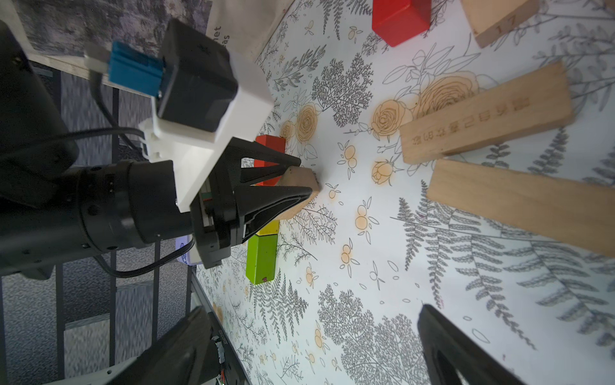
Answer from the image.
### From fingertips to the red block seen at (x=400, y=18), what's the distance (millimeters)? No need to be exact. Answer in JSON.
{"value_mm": 174}

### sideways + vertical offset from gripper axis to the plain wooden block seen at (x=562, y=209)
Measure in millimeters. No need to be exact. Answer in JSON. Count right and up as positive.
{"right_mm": 108, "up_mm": 41}

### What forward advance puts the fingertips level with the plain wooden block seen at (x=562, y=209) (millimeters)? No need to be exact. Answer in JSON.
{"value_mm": 18}

